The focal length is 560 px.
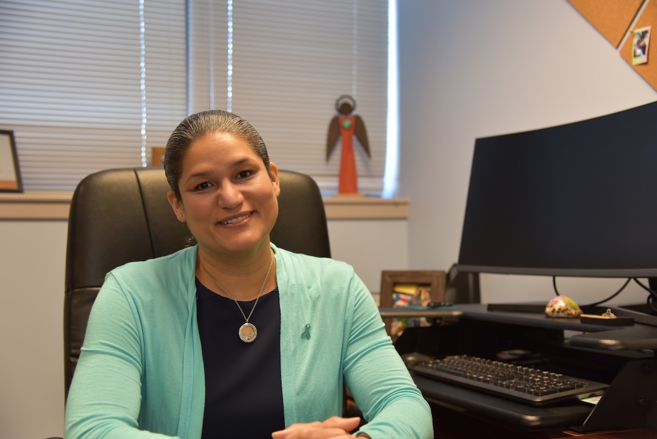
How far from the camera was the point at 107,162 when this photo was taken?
94.7 inches

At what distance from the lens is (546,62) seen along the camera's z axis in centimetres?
179

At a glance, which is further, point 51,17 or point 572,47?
point 51,17

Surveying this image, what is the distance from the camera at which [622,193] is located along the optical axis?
1195 mm

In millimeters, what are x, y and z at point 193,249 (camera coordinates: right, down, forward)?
(-290, 65, 1215)

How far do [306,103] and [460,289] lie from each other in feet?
3.97

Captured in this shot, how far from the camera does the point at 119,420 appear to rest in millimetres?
941

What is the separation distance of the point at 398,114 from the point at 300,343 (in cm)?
183

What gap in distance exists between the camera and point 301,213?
4.71ft

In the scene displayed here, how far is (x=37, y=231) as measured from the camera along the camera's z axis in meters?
2.11

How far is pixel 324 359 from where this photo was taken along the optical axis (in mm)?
1154

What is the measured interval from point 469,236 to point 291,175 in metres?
0.52

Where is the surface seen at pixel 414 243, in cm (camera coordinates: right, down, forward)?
(40, 11, 258)

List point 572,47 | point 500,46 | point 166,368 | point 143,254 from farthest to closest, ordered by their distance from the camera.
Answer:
point 500,46 > point 572,47 > point 143,254 > point 166,368

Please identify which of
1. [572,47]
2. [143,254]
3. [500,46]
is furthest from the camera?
[500,46]

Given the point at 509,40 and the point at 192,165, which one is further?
the point at 509,40

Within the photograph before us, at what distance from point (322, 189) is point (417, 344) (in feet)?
4.66

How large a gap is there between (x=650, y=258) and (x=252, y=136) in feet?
2.73

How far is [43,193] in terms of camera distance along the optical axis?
2.27 metres

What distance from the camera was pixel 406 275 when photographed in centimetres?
204

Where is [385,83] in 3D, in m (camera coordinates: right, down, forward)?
(0.28, -0.68, 2.80)

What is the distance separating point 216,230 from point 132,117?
1534 mm
